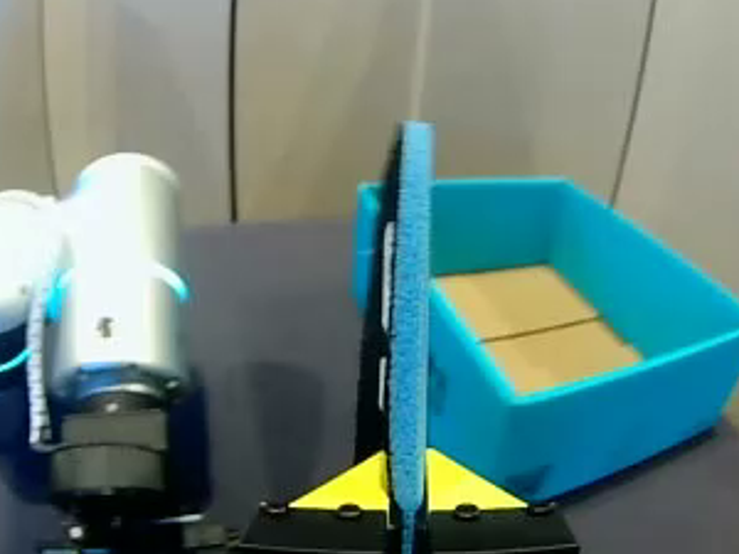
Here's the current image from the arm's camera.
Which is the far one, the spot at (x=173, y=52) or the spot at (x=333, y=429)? The spot at (x=173, y=52)
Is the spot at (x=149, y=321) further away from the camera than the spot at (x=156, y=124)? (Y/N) N
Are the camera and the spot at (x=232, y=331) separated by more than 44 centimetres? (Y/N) Y
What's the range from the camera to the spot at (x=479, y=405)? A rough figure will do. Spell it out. Thirty-four centimetres
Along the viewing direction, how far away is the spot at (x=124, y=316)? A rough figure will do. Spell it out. Thirty-one centimetres
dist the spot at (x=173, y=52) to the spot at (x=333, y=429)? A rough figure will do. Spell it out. One hundred thirty-six centimetres
